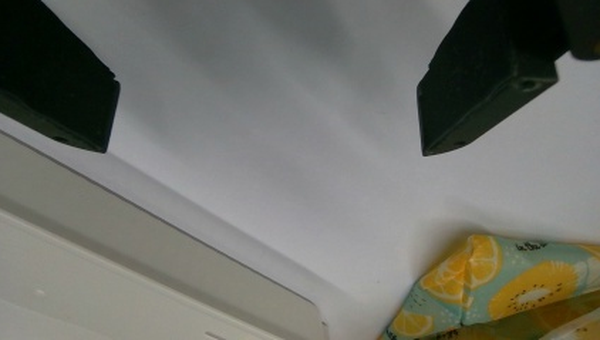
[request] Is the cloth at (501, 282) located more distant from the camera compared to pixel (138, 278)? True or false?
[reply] True
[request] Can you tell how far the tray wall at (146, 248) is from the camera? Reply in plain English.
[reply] It's roughly 13.9 cm from the lens.
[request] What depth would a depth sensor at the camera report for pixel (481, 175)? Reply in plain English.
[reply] Maybe 15.0 cm.
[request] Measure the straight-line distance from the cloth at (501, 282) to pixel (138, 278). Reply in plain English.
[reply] Roughly 16.8 cm.
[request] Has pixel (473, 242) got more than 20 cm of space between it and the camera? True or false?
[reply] False
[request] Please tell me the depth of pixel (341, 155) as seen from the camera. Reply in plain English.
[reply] 14.3 cm or so.
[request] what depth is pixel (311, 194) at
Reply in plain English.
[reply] Roughly 15.4 cm from the viewpoint.
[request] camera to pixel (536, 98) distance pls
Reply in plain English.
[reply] 13.1 cm or so.
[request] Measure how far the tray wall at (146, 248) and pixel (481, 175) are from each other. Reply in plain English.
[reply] Somewhere around 16.2 cm.
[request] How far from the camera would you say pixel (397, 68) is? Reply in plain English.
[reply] The camera is 12.4 cm from pixel (397, 68).
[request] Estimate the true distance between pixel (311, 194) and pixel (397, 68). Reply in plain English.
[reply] About 6.9 cm.
